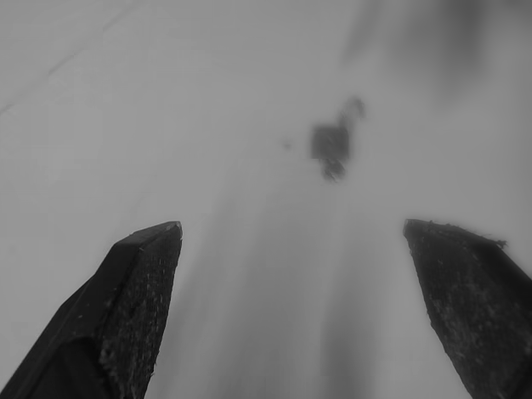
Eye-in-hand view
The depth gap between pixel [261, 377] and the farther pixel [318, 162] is 3 in.
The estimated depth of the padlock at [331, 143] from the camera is 9 in.
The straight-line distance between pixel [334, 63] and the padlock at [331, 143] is 3 in.
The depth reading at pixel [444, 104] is 10 in.
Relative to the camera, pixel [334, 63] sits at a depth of 11 in.
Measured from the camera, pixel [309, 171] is 8 in away.
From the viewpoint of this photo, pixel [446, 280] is 3 in away.
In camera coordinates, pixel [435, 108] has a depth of 9 in.
